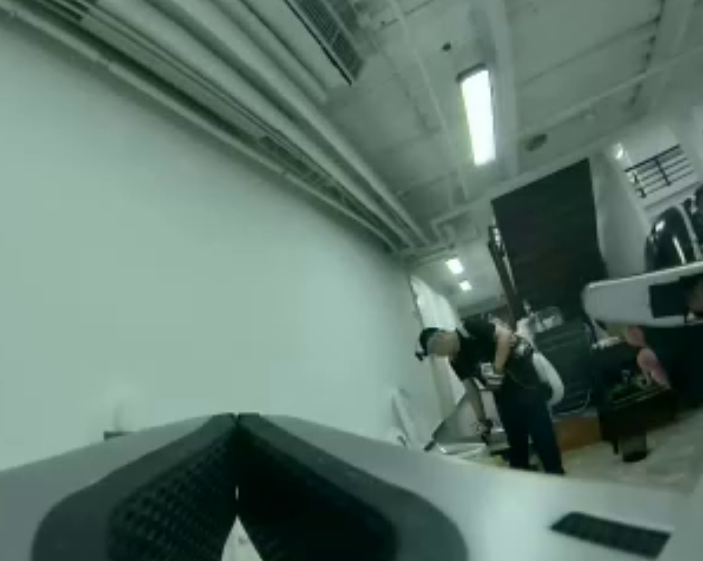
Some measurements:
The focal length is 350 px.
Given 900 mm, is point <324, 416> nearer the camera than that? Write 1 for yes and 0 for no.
0
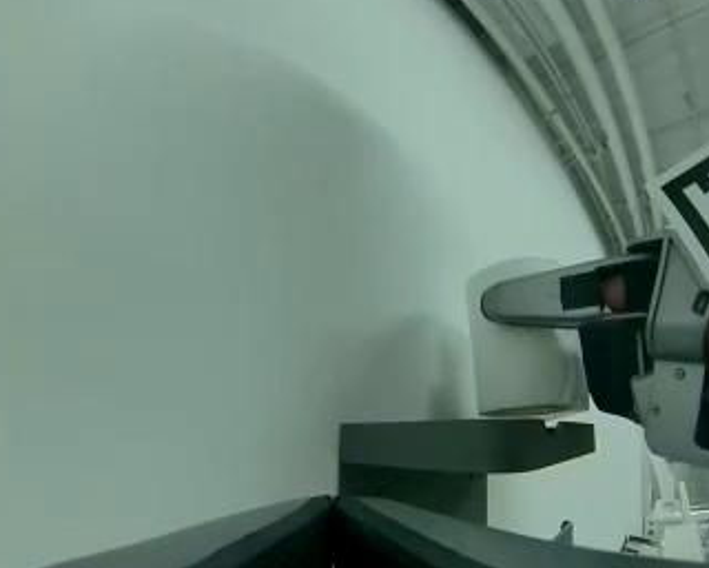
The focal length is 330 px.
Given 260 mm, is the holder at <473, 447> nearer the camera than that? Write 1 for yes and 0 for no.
1
